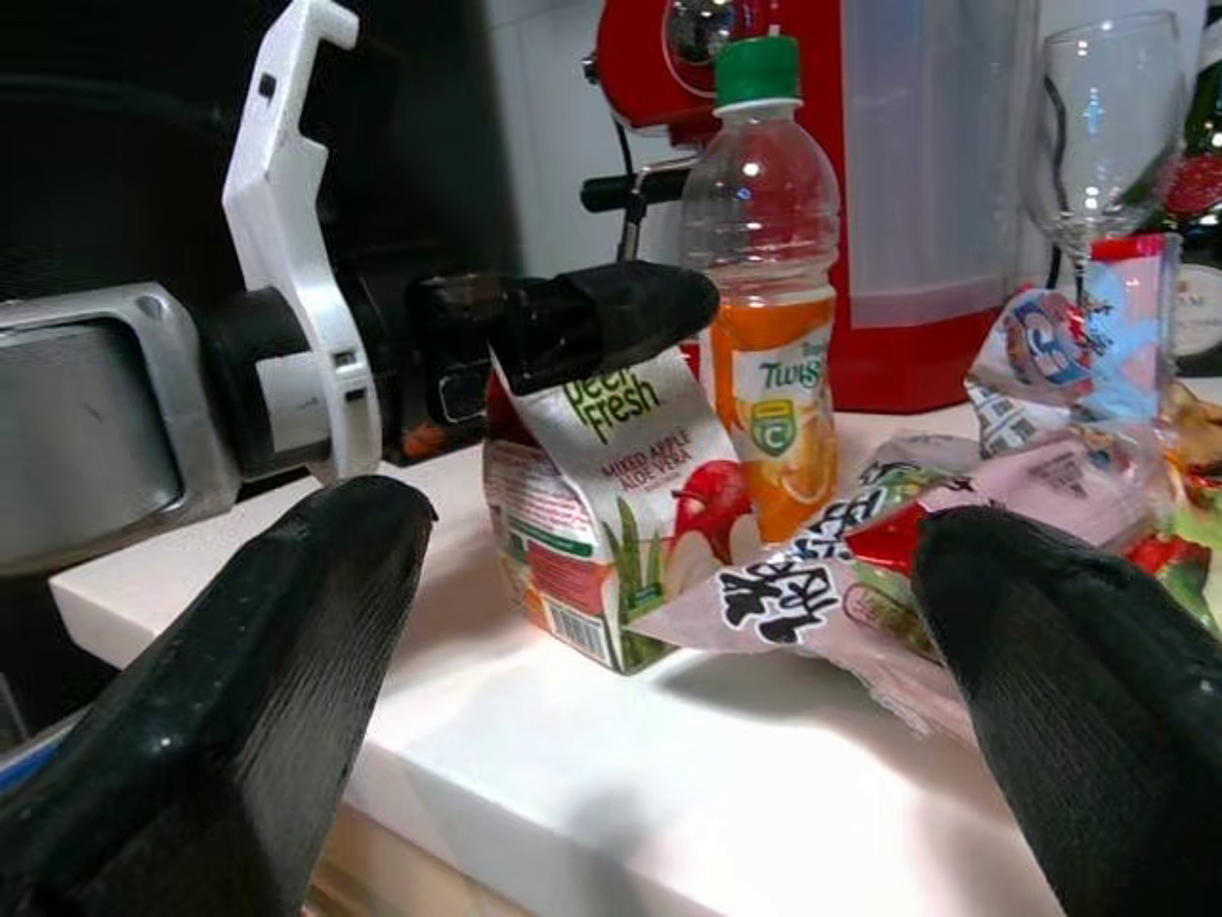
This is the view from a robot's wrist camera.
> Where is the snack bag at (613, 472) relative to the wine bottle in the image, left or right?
left
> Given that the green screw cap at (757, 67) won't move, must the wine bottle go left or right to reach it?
left
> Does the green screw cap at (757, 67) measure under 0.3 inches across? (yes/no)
No
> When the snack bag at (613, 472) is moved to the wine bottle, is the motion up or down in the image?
up
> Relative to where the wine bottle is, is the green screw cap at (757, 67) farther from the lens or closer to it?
closer
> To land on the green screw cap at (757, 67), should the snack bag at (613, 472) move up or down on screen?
up
